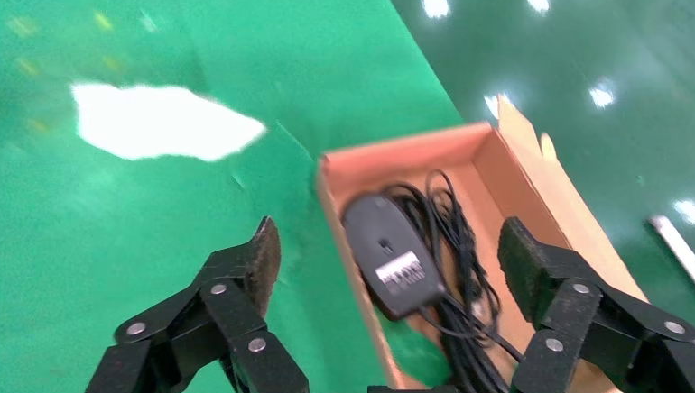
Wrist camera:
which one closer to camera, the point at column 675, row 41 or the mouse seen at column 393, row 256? the mouse seen at column 393, row 256
